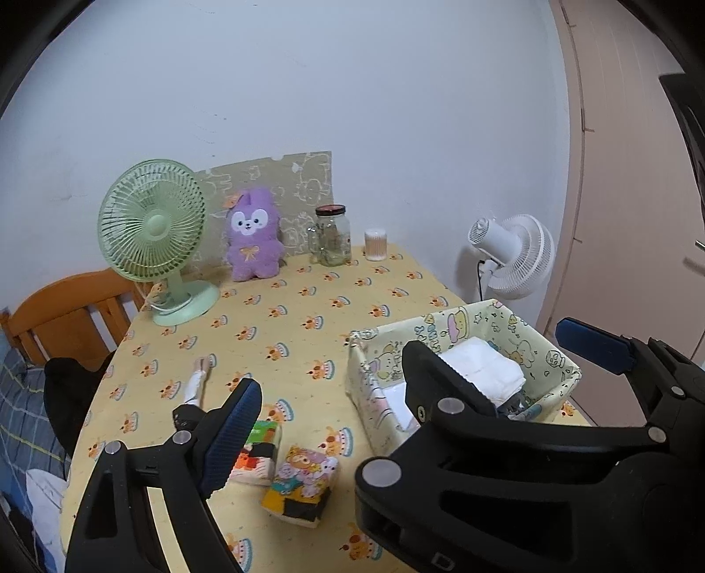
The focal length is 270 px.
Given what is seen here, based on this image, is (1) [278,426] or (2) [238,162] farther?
(2) [238,162]

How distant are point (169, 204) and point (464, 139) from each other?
2.701 feet

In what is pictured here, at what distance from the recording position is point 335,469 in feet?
0.712

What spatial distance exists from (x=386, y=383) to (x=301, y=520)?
179 mm

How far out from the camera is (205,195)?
57.3 cm

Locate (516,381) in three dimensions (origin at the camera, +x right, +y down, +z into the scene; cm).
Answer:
(16.1, 7.3, 23.2)

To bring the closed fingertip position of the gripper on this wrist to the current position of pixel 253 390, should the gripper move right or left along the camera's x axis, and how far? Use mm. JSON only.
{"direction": "left", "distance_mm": 42}

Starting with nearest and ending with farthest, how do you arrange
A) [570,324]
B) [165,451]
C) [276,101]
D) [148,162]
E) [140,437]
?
[165,451], [570,324], [140,437], [148,162], [276,101]

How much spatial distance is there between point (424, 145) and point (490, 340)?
0.629 m

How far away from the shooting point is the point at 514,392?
0.763 ft

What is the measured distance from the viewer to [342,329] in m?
0.438

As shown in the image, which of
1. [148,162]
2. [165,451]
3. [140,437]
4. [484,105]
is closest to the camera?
[165,451]

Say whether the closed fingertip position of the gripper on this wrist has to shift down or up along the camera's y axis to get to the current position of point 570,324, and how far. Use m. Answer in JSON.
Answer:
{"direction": "up", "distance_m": 0.025}

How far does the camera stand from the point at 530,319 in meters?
1.218

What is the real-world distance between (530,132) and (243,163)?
1.018m

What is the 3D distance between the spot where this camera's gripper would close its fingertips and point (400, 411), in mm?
180

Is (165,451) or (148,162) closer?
(165,451)

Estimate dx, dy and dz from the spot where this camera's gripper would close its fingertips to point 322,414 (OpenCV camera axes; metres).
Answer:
(-0.038, 0.089, 0.168)

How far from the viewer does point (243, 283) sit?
0.607 m

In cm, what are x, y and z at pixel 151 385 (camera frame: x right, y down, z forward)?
(-32.1, 12.0, 32.5)

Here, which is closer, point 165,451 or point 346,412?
point 165,451

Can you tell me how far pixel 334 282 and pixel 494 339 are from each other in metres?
0.363

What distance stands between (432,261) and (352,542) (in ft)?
2.779

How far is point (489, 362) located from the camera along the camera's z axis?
0.257 m

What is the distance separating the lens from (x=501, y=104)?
0.642 metres

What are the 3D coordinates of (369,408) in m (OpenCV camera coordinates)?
(0.012, 0.084, 0.217)

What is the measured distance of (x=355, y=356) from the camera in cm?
24.1
